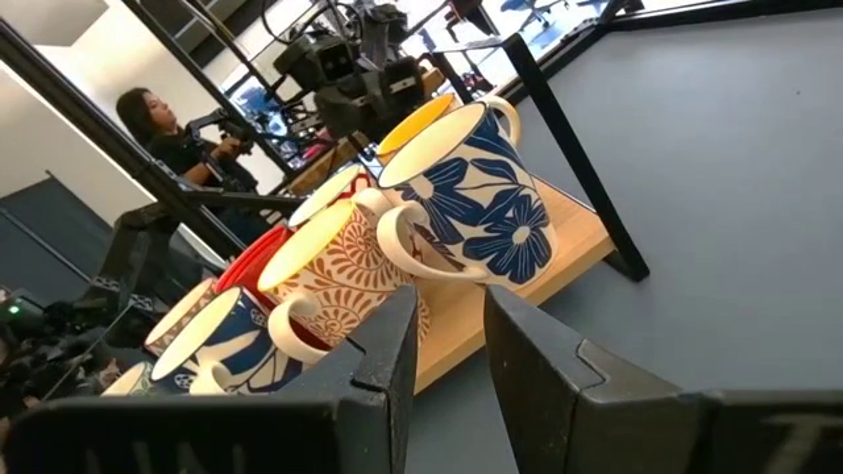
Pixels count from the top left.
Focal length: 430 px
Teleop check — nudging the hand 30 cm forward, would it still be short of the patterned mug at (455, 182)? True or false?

false

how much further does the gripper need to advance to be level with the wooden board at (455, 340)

14.6 cm

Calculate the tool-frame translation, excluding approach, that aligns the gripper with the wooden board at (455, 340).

1.2 cm right, 10.7 cm down

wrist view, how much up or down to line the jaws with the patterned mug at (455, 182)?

0.1 cm up

